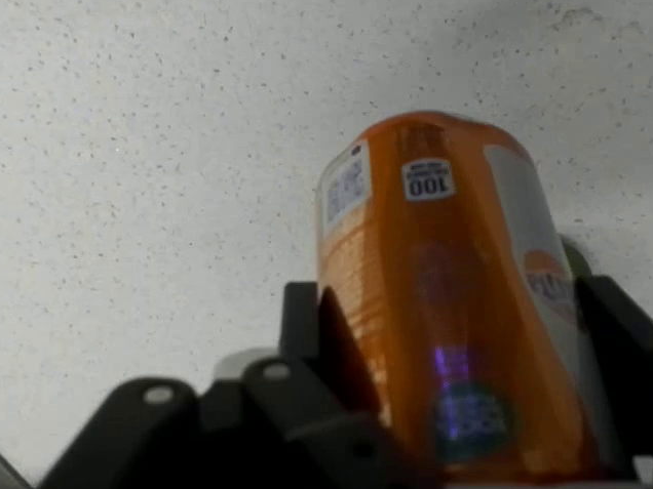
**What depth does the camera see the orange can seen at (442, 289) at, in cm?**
14.0

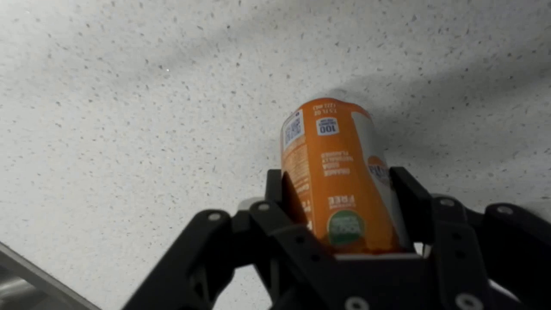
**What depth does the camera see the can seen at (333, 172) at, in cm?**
14.1

